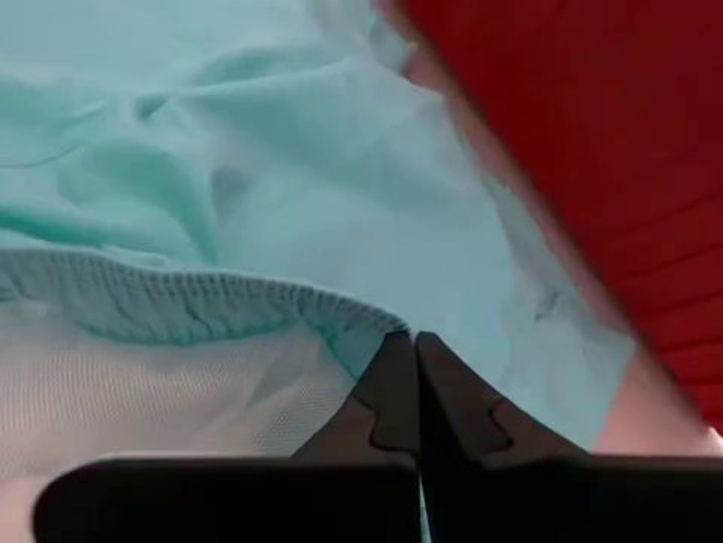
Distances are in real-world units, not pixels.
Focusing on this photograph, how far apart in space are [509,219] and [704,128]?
129 mm

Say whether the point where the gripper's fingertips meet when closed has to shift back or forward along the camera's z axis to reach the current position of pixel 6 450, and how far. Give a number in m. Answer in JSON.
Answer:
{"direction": "forward", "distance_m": 0.057}

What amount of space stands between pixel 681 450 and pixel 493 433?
1.344 feet

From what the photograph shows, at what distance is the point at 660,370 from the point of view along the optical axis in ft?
1.306

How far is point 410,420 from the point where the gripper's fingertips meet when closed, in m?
0.042

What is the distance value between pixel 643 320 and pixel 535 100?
0.189m

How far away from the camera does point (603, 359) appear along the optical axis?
1.187 ft

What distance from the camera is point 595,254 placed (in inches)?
14.94

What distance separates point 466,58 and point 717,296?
9.57 inches

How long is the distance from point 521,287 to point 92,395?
0.269m

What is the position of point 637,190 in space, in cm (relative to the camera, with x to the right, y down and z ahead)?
(18.7, -5.4, 32.9)

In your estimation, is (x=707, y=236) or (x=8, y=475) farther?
(x=707, y=236)

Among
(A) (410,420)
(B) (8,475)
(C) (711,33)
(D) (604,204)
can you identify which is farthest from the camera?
(D) (604,204)

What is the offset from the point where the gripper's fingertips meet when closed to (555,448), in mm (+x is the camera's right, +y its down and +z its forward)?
(13, 2, -50)

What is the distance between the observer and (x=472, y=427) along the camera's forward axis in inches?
2.61

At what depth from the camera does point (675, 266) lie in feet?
1.109

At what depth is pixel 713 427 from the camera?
15.23 inches

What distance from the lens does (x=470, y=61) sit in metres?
0.366

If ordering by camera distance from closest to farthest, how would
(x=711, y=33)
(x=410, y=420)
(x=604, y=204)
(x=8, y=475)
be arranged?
(x=410, y=420) < (x=8, y=475) < (x=711, y=33) < (x=604, y=204)

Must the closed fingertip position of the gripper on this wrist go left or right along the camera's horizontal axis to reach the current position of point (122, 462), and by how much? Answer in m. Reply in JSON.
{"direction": "left", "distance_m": 0.028}

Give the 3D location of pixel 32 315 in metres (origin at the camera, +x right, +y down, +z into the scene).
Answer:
(-0.124, 0.017, 0.183)

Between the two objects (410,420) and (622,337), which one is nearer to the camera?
(410,420)

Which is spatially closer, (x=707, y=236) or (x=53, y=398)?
(x=53, y=398)

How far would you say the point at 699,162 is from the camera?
0.293 m

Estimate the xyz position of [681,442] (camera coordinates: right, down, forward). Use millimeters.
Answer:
(252, 135, 381)

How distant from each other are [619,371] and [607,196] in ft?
0.434

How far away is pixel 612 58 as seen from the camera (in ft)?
0.969
